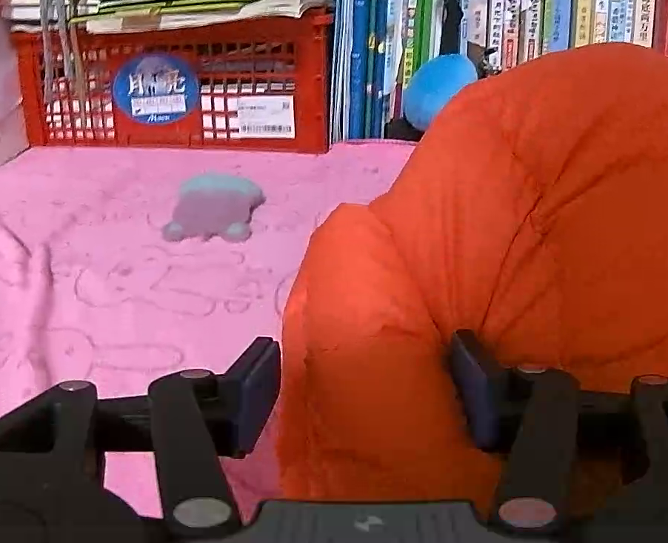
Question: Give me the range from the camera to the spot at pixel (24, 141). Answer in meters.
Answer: 0.574 meters

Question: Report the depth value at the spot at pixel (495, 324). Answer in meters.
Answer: 0.134 meters

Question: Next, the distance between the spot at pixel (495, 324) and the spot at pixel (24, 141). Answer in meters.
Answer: 0.622 meters

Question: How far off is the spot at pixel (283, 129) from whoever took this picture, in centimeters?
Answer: 52.5 centimeters

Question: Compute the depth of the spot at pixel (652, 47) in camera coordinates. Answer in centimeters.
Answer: 46.8 centimeters

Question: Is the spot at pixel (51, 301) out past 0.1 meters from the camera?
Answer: yes

